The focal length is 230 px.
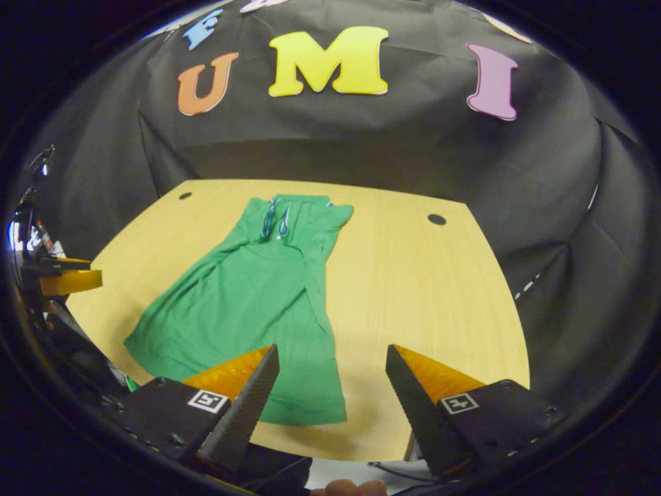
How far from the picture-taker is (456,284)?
37.2 centimetres

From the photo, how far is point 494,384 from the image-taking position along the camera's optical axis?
6.1 centimetres

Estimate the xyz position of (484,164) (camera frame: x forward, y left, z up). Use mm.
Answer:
(497, -460, 288)

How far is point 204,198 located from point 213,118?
33.3 centimetres

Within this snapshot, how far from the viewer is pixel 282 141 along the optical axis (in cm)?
60.0

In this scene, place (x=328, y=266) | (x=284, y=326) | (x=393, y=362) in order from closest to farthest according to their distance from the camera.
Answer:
(x=393, y=362)
(x=284, y=326)
(x=328, y=266)

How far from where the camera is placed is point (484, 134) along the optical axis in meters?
0.425

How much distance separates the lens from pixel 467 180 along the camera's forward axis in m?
0.561

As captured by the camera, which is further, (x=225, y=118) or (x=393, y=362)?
(x=225, y=118)

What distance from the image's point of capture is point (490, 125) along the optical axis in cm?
39.2

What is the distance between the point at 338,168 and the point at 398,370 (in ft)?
2.144

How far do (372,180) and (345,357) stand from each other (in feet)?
1.921

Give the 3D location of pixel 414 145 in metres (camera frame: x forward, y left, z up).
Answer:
(0.527, -0.236, 0.332)

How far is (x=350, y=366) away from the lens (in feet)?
0.841

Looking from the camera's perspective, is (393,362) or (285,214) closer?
(393,362)

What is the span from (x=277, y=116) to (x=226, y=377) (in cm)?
70.4

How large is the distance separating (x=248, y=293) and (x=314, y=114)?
55.7 centimetres

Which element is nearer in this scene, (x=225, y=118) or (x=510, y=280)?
(x=225, y=118)

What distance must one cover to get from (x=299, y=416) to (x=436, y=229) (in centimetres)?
54.2

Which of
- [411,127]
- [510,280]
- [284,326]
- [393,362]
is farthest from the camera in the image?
[510,280]

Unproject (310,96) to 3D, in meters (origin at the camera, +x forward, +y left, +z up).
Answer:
(0.482, 0.058, 0.491)

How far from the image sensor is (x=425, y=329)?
0.299 metres

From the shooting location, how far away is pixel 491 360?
23.5 cm
